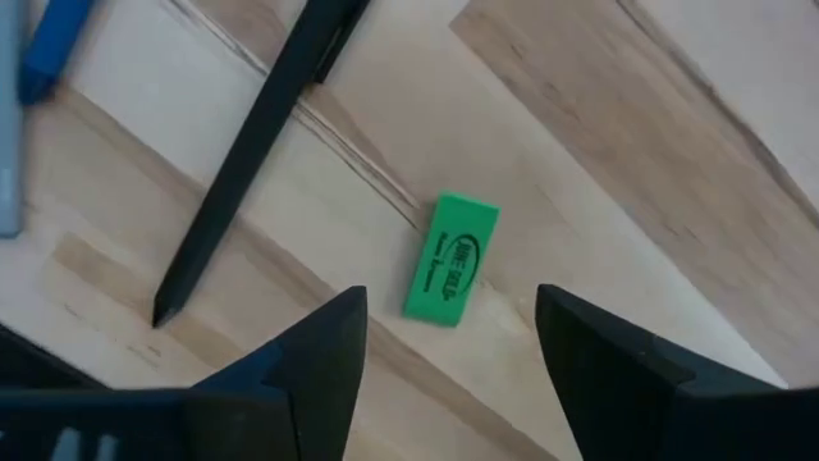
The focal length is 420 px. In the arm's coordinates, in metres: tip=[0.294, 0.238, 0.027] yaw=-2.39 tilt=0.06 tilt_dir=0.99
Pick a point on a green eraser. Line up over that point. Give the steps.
Green eraser: at (465, 218)
Going straight down, the gripper lands at: (455, 254)
Gap right in the picture ≈ 0.002 m
Gap up in the picture ≈ 0.013 m
Picture right, in the arm's axes = (cos(yaw), sin(yaw)) = (cos(-2.39), sin(-2.39)) = (-0.731, -0.683)
Picture up, in the arm's axes = (-sin(yaw), cos(yaw)) = (0.683, -0.731)
Move = gap right × picture right + gap up × picture up = 0.002 × (-0.731, -0.683) + 0.013 × (0.683, -0.731) = (0.007, -0.011) m
Target = tip + move = (0.294, 0.238) + (0.007, -0.011) = (0.301, 0.227) m
Distance to move = √(0.007² + (-0.011)²) = 0.013 m
Lined up before the move (within 0.02 m)? 0.013 < 0.02, so yes
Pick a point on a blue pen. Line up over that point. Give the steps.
Blue pen: at (60, 24)
Going straight down, the gripper lands at: (455, 254)
Gap right in the picture ≈ -0.111 m
Gap up in the picture ≈ 0.069 m
Picture right, in the arm's axes = (cos(yaw), sin(yaw)) = (cos(-2.39), sin(-2.39)) = (-0.731, -0.683)
Picture up, in the arm's axes = (-sin(yaw), cos(yaw)) = (0.683, -0.731)
Move = gap right × picture right + gap up × picture up = -0.111 × (-0.731, -0.683) + 0.069 × (0.683, -0.731) = (0.128, 0.025) m
Target = tip + move = (0.294, 0.238) + (0.128, 0.025) = (0.422, 0.263) m
Distance to move = √(0.128² + 0.025²) = 0.130 m
Lined up before the move (within 0.02 m)? 0.130 ≥ 0.02, so no
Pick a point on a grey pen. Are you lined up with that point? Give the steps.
Grey pen: at (9, 229)
Going straight down, the gripper lands at: (455, 254)
Gap right in the picture ≈ -0.141 m
Gap up in the picture ≈ 0.010 m
Picture right, in the arm's axes = (cos(yaw), sin(yaw)) = (cos(-2.39), sin(-2.39)) = (-0.731, -0.683)
Picture up, in the arm's axes = (-sin(yaw), cos(yaw)) = (0.683, -0.731)
Move = gap right × picture right + gap up × picture up = -0.141 × (-0.731, -0.683) + 0.010 × (0.683, -0.731) = (0.110, 0.089) m
Target = tip + move = (0.294, 0.238) + (0.110, 0.089) = (0.404, 0.327) m
Distance to move = √(0.110² + 0.089²) = 0.141 m
Lined up (within 0.02 m)? 0.141 ≥ 0.02, so no
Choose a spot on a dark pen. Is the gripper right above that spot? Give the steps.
Dark pen: at (328, 19)
Going straight down, the gripper lands at: (455, 254)
Gap right in the picture ≈ -0.038 m
Gap up in the picture ≈ 0.071 m
Picture right, in the arm's axes = (cos(yaw), sin(yaw)) = (cos(-2.39), sin(-2.39)) = (-0.731, -0.683)
Picture up, in the arm's axes = (-sin(yaw), cos(yaw)) = (0.683, -0.731)
Move = gap right × picture right + gap up × picture up = -0.038 × (-0.731, -0.683) + 0.071 × (0.683, -0.731) = (0.076, -0.026) m
Target = tip + move = (0.294, 0.238) + (0.076, -0.026) = (0.370, 0.212) m
Distance to move = √(0.076² + (-0.026)²) = 0.080 m
Lined up (within 0.02 m)? 0.080 ≥ 0.02, so no
